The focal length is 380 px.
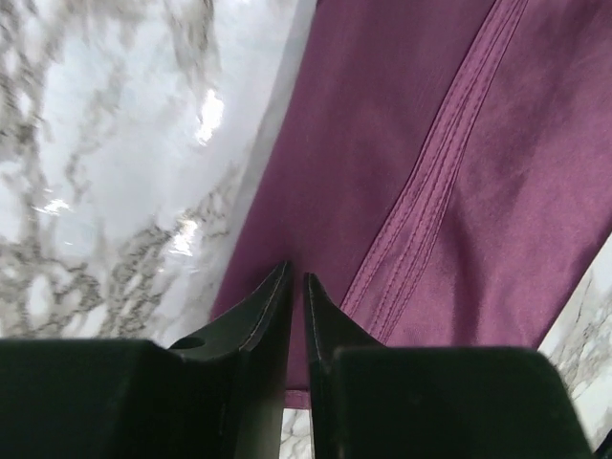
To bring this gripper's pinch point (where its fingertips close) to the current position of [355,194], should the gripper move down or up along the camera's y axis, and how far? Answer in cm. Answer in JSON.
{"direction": "up", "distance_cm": 3.5}

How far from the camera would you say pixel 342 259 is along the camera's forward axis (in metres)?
0.17

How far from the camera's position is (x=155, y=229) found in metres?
0.15

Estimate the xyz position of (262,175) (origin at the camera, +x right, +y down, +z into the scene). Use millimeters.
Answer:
(-19, -24, 151)

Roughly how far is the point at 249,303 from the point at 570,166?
15.8 cm

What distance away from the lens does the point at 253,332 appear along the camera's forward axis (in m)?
0.09

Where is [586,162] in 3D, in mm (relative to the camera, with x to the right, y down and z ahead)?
(127, -33, 169)

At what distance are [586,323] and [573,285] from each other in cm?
3.2

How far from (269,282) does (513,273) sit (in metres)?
0.12

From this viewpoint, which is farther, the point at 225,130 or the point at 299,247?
the point at 299,247

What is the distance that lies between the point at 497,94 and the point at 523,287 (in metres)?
0.10

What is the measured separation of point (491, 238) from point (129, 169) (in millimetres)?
159

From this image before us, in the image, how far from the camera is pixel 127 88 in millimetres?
134

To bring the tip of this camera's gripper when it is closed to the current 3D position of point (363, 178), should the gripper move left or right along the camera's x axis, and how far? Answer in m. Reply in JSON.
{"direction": "right", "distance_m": 0.029}

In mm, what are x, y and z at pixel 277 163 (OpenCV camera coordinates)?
(-12, -28, 150)

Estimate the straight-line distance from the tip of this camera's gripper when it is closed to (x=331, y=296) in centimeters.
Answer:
3.2

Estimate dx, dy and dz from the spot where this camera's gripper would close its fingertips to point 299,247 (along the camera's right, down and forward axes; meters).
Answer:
(0.003, -0.013, 0.014)

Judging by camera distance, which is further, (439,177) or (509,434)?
(439,177)

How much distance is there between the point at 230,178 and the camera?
15.0 cm

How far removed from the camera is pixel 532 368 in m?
0.03

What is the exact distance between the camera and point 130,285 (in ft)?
0.53

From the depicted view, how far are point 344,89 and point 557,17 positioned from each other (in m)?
0.09

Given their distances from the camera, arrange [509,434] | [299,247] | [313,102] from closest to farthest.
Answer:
1. [509,434]
2. [313,102]
3. [299,247]

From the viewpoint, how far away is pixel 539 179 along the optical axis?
0.17 metres

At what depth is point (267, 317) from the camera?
99mm

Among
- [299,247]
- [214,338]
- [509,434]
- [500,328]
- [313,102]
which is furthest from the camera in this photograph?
[500,328]

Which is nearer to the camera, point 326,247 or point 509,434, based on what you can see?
point 509,434
